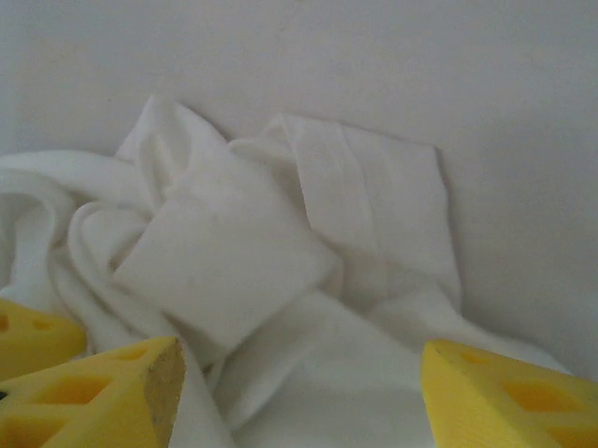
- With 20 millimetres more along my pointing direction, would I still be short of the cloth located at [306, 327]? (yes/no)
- yes
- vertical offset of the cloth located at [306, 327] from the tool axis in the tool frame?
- 25 millimetres down
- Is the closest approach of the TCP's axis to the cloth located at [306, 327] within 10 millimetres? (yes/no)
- no
